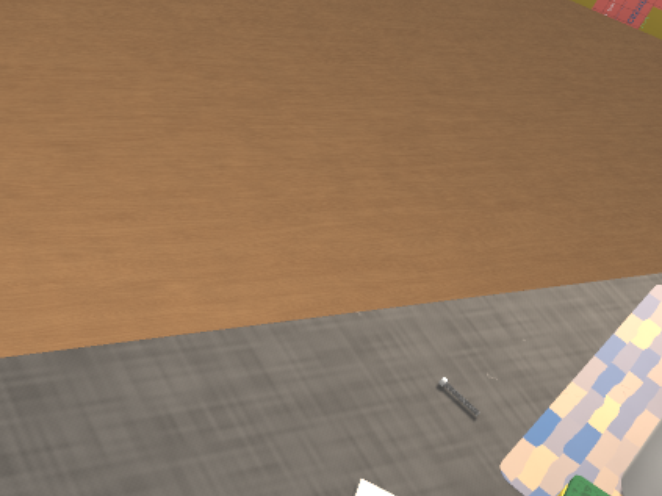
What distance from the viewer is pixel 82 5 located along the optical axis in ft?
8.01

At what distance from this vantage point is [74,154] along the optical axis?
2.04 m

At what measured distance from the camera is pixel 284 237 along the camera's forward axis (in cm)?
210.9

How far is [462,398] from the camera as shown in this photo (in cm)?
60.0

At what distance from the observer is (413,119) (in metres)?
2.65

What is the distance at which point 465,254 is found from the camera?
231.3 centimetres
